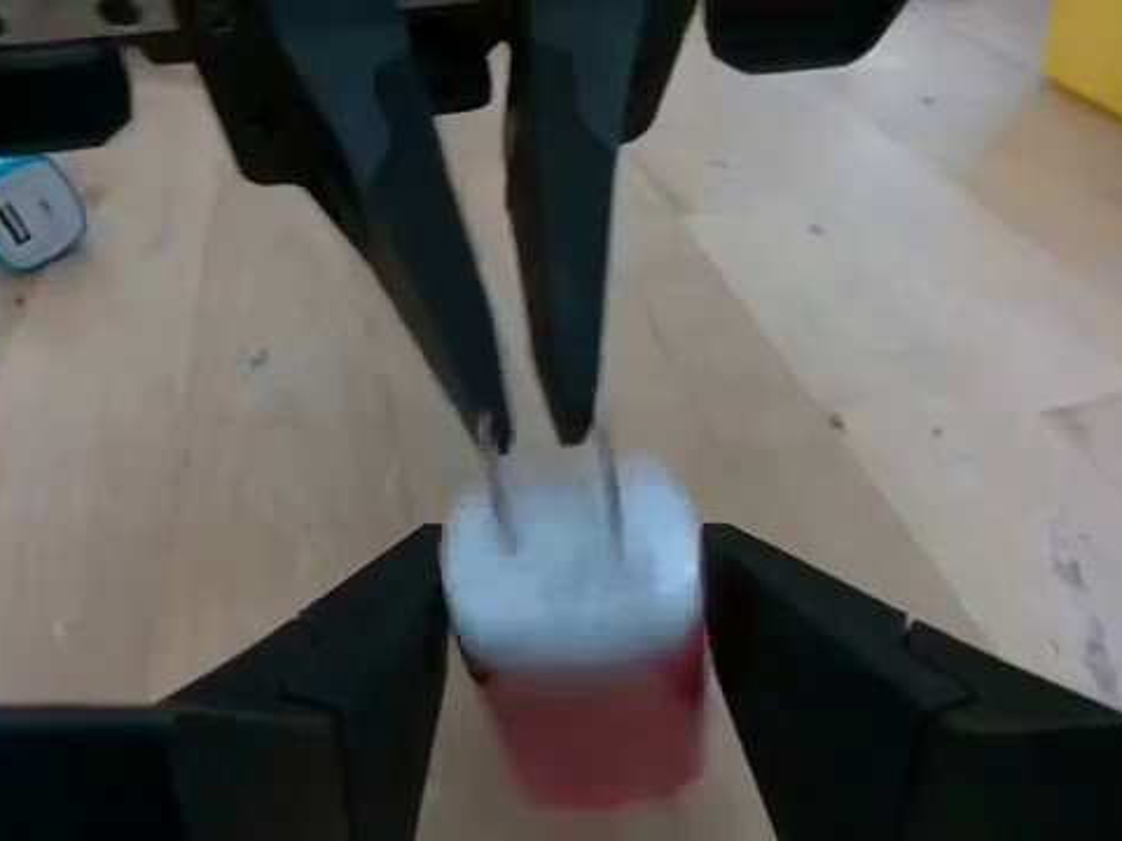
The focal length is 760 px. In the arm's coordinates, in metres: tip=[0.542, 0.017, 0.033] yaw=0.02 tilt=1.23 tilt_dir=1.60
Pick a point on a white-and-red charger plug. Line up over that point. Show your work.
White-and-red charger plug: pixel (573, 613)
Going straight down, the gripper lands at: (574, 553)
Gap right in the image ≈ -0.002 m
Gap up in the image ≈ -0.021 m
Image right, in the arm's axes = (cos(yaw), sin(yaw)) = (cos(0.02), sin(0.02)) = (1.000, 0.020)
Image up, in the arm's axes = (-sin(yaw), cos(yaw)) = (-0.020, 1.000)
Move = gap right × image right + gap up × image up = -0.002 × (1.000, 0.020) + (-0.021) × (-0.020, 1.000) = (-0.002, -0.021) m
Target = tip + move = (0.542, 0.017) + (-0.002, -0.021) = (0.540, -0.004) m
Length of the move = √((-0.002)² + (-0.021)²) = 0.021 m
Lined up to begin with (within 0.02 m)? 0.021 ≥ 0.02, so no
